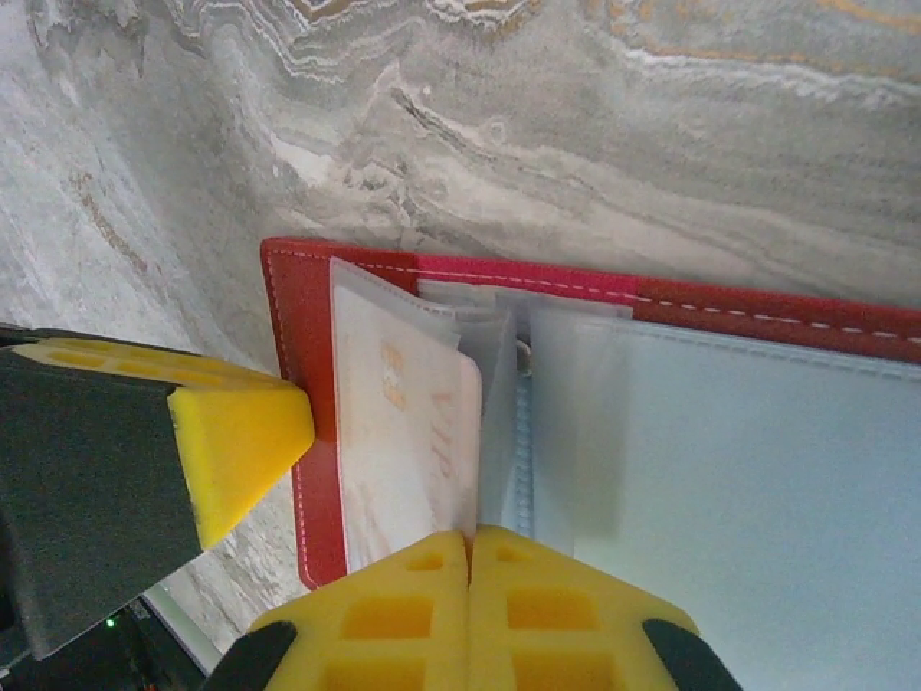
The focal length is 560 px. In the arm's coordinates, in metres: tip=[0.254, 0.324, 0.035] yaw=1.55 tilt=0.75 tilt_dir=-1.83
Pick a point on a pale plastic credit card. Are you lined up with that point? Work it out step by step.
Pale plastic credit card: pixel (410, 432)
Going straight down, the gripper lands at: (524, 518)
Gap right in the picture ≈ -0.018 m
Gap up in the picture ≈ 0.016 m
Picture right, in the arm's axes = (cos(yaw), sin(yaw)) = (cos(1.55), sin(1.55)) = (0.021, 1.000)
Picture up, in the arm's axes = (-sin(yaw), cos(yaw)) = (-1.000, 0.021)
Move = gap right · picture right + gap up · picture up = -0.018 · (0.021, 1.000) + 0.016 · (-1.000, 0.021) = (-0.016, -0.018) m
Goal = tip + move = (0.254, 0.324) + (-0.016, -0.018) = (0.238, 0.306) m
Length of the move = √((-0.016)² + (-0.018)²) = 0.024 m
Lined up (within 0.02 m)? 0.024 ≥ 0.02, so no
